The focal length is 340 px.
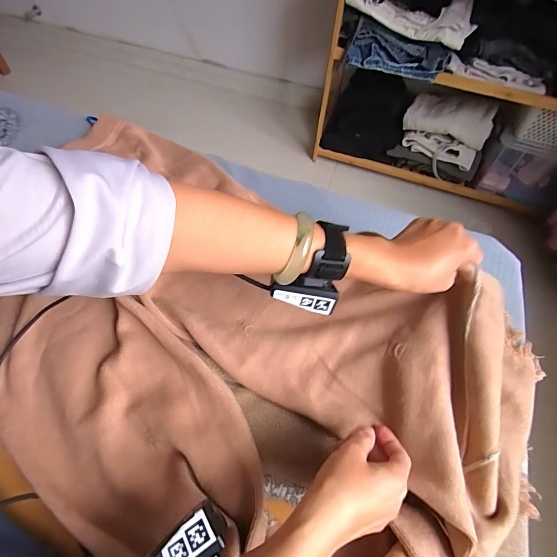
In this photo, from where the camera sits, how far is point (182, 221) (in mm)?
250

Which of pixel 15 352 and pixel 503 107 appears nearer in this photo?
pixel 15 352

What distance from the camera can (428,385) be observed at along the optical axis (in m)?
0.37

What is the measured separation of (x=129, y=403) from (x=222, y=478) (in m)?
0.14

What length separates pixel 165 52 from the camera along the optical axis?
5.696ft

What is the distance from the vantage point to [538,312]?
1.28 m

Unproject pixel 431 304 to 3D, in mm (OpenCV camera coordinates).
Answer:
(188, 31, 423)

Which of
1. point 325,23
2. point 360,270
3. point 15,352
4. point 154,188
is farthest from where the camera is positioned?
point 325,23

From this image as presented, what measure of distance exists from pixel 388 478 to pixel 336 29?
1.17 metres

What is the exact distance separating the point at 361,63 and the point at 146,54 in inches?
51.02

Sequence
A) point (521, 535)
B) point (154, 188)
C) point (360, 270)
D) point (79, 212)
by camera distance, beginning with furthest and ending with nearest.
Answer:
1. point (521, 535)
2. point (360, 270)
3. point (154, 188)
4. point (79, 212)

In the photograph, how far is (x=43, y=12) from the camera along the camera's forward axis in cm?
174.8

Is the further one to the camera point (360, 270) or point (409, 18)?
point (409, 18)

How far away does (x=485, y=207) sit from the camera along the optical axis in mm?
1362

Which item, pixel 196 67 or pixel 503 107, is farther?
pixel 196 67

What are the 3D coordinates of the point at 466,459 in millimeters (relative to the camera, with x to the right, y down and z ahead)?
(190, 182, 346)

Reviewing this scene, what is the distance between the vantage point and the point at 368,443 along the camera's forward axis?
0.33m

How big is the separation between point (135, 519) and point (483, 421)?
1.206ft

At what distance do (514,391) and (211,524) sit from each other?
0.35 metres

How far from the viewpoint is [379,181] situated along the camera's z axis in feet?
4.83

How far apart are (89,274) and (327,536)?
0.825 ft

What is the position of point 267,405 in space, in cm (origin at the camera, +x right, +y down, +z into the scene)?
(-1.3, 15.4, 41.5)

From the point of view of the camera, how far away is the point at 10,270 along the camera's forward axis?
20.4 cm
